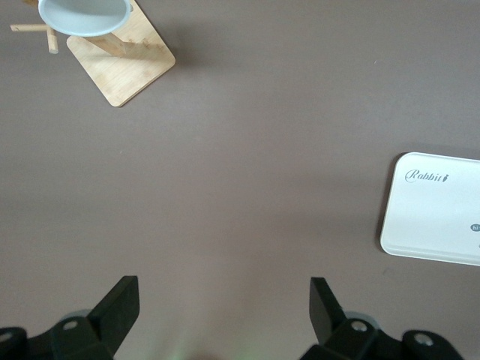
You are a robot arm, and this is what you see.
sideways and up-down end effector shift to the cup: 17.8 centimetres to the left; 23.6 centimetres up.
camera depth of the cup: 33.1 centimetres.
